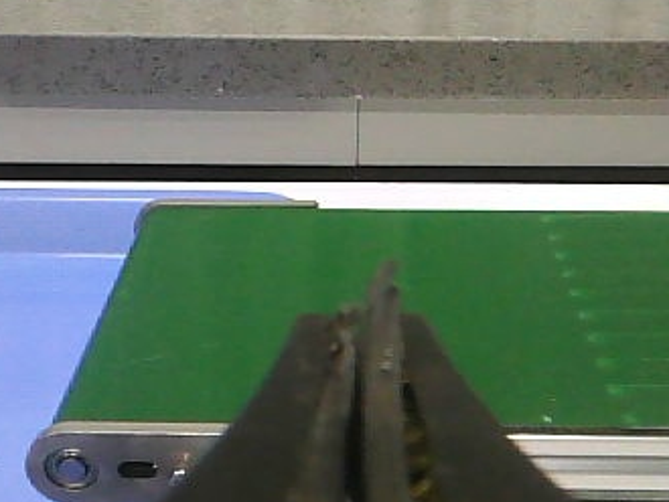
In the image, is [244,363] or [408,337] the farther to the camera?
[244,363]

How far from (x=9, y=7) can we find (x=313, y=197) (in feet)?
0.75

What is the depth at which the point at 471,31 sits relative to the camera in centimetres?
59.3

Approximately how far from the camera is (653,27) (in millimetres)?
598

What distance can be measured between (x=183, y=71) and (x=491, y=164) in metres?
0.20

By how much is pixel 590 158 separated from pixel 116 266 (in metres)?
0.30

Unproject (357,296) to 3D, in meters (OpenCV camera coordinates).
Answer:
(0.009, 0.017, 0.382)

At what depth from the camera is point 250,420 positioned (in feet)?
0.30

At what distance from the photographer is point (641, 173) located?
63.1 cm

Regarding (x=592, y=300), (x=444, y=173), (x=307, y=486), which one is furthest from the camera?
(x=444, y=173)

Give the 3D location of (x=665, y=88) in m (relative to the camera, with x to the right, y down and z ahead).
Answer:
(0.202, -0.099, 0.595)

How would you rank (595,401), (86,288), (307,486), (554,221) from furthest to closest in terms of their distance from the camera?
(86,288), (554,221), (595,401), (307,486)

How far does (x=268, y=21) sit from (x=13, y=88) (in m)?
0.16

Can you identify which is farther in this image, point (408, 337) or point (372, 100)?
point (372, 100)

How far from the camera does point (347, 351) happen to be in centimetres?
10.8

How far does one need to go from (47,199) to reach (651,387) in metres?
0.33

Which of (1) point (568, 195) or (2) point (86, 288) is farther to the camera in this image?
(1) point (568, 195)

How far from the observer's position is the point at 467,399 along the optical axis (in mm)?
96

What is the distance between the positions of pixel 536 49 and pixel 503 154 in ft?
0.25

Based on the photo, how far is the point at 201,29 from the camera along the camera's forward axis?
59.2cm

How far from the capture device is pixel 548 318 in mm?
366

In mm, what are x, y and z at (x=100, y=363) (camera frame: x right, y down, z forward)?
(-78, 37, 343)

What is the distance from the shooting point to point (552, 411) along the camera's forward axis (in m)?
0.32
